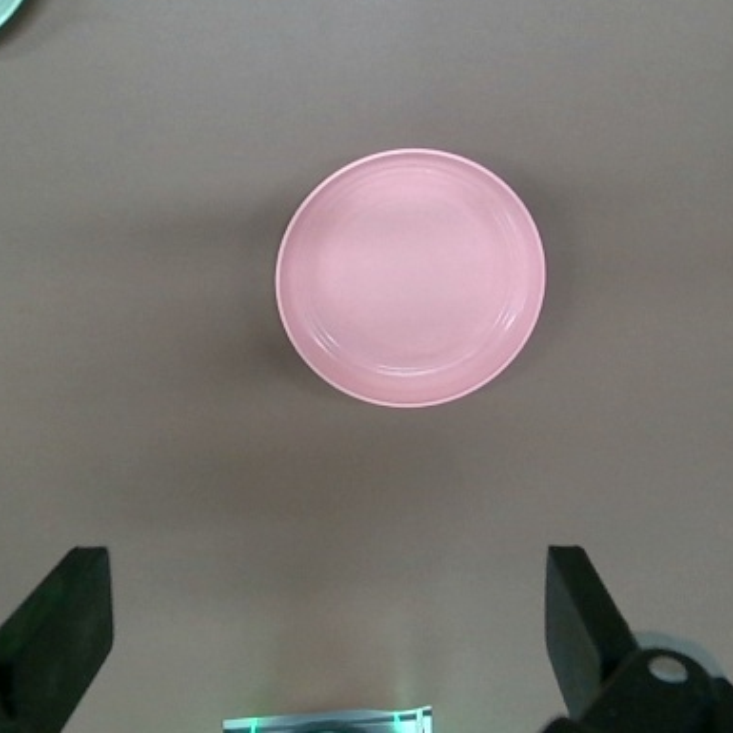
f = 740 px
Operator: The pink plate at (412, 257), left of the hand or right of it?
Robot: right
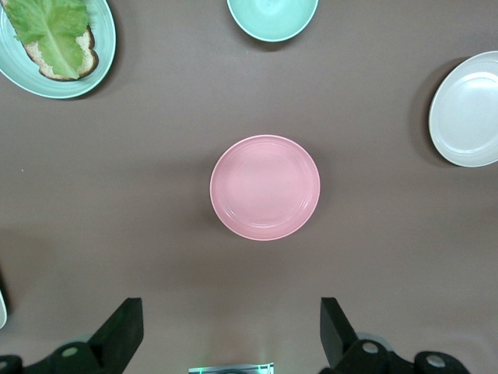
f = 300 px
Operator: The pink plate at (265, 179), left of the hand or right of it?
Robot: right
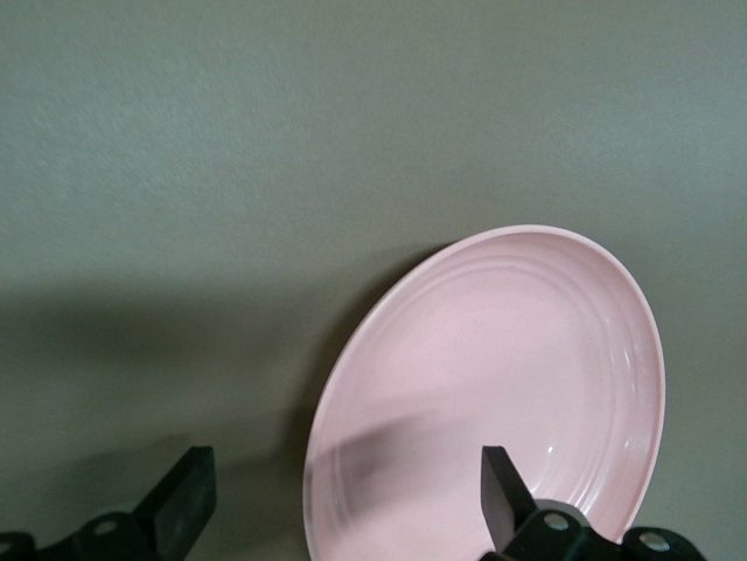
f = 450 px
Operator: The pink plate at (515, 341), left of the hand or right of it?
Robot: right
